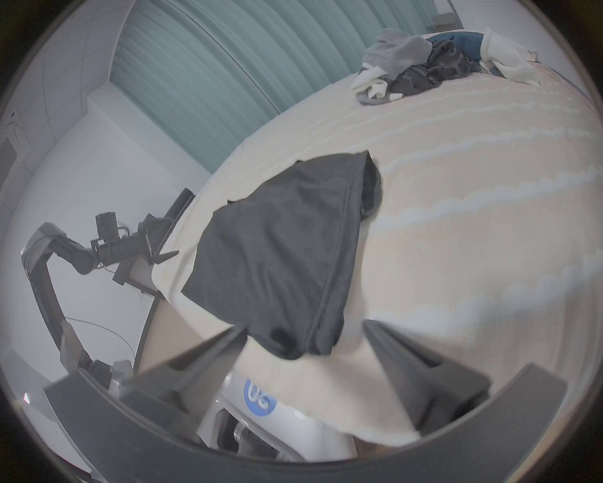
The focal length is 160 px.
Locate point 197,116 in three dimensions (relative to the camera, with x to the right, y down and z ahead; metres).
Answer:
(-1.277, -1.543, 1.475)

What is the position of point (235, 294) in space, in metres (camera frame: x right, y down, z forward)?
(-0.073, 0.058, 0.169)

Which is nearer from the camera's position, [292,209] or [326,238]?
[326,238]

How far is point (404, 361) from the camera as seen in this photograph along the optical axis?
5.1 cm

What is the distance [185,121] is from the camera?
1539 mm

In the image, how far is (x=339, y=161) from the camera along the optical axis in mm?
170

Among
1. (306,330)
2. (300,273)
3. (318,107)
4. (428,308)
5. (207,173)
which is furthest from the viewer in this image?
(207,173)

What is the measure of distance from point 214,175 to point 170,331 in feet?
5.403

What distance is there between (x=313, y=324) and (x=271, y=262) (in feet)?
0.237

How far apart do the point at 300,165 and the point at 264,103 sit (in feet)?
5.661

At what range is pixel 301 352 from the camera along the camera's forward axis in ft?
0.347

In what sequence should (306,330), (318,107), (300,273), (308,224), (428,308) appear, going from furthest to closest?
(318,107) → (308,224) → (300,273) → (306,330) → (428,308)

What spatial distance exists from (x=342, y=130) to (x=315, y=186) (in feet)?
0.627

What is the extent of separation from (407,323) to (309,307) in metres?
0.068

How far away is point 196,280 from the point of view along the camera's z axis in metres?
0.252

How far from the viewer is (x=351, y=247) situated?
0.405ft

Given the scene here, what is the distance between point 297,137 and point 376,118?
236mm

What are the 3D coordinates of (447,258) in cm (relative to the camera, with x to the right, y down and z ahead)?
(9.5, 1.1, 8.3)

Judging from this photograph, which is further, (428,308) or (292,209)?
(292,209)

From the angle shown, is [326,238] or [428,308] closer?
[428,308]

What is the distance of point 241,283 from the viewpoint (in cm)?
16.9

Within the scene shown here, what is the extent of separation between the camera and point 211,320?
0.636ft

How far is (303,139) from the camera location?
35.8cm
